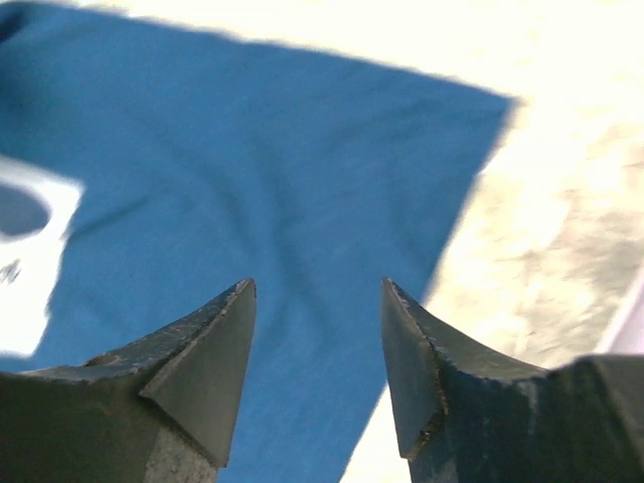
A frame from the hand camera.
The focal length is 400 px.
Left or right of the claw is the blue cloth located at 305,171?
=> Left.
How far forward until the jaws are level with the blue cloth located at 305,171? Round it.
=> About 11 centimetres.
